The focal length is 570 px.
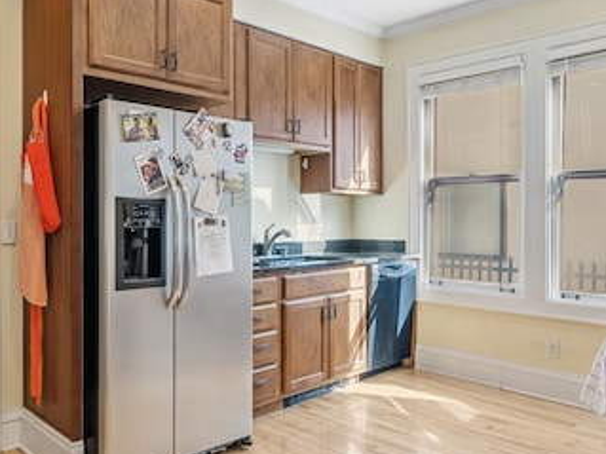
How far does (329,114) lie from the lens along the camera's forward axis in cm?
431

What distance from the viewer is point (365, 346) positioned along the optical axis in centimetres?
419

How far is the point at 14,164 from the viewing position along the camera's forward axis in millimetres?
2664

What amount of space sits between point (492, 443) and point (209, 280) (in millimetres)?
1760

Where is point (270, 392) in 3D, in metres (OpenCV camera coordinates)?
(-0.21, 0.99, 3.43)

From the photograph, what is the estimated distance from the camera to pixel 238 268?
9.47ft

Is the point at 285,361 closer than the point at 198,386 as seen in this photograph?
No

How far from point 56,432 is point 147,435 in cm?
44

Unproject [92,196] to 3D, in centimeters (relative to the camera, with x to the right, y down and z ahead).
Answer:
(-96, -14, 243)

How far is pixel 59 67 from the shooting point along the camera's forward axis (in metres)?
2.42

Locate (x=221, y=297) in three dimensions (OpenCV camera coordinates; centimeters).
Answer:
(-42, 35, 280)

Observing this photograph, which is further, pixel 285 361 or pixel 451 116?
pixel 451 116

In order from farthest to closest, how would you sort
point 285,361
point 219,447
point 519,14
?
point 519,14, point 285,361, point 219,447

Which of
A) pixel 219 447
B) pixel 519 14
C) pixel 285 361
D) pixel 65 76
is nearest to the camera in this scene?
pixel 65 76

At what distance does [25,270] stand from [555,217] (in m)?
3.35

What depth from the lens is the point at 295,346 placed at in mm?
3572

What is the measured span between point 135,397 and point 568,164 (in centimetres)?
316

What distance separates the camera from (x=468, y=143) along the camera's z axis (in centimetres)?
450

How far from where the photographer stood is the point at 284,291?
11.5 ft

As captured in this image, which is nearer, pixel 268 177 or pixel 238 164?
pixel 238 164

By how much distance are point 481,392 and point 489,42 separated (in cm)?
245

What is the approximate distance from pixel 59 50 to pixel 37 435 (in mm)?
1848

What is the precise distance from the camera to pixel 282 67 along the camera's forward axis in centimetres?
392
